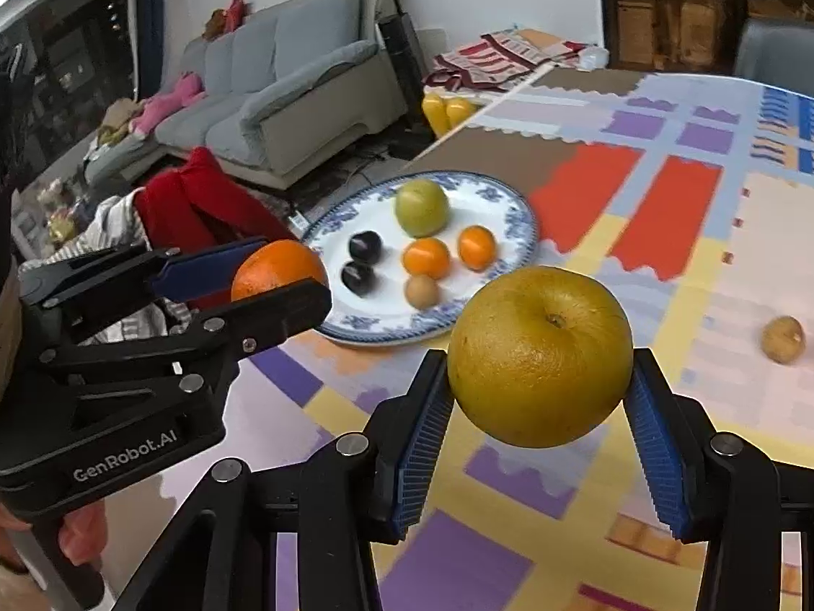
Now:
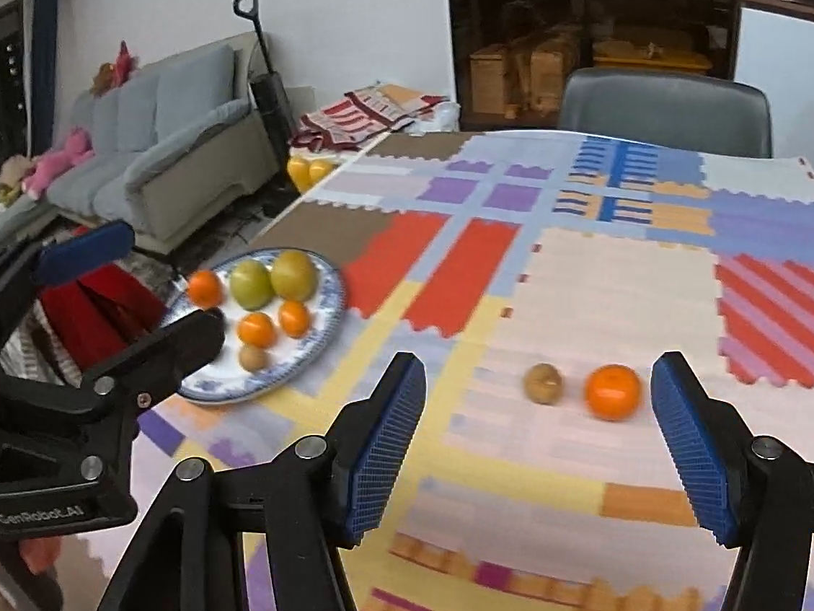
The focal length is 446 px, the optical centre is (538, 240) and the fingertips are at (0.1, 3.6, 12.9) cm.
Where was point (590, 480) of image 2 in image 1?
out of view
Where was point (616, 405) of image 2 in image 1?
out of view
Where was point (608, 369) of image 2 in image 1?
out of view
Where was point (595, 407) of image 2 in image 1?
out of view
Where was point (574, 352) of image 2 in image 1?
[804, 307]
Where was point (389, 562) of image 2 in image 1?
[606, 551]
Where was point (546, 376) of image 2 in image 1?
[793, 330]
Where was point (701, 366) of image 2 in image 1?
out of view
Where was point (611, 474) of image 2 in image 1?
out of view
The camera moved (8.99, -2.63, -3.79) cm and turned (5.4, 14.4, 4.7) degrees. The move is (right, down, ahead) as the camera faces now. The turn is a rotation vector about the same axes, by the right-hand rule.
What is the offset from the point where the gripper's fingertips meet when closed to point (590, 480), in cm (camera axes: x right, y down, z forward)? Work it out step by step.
In image 1: out of view, so can't triangulate
Depth ≈ 25.2 cm
Right of the camera ≈ 3.3 cm
Down from the camera ≈ 15.2 cm
Offset = (right, down, depth) − fingertips = (3.3, 15.2, 25.2) − (0.1, 3.6, 12.9) = (3.2, 11.6, 12.3) cm
Between the fingers? no
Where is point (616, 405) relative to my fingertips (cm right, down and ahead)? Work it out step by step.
In image 1: out of view, so can't triangulate
Depth ≈ 27.3 cm
Right of the camera ≈ 5.1 cm
Down from the camera ≈ 10.7 cm
Offset = (right, down, depth) − fingertips = (5.1, 10.7, 27.3) − (0.1, 3.6, 12.9) = (5.0, 7.1, 14.4) cm
Between the fingers? no
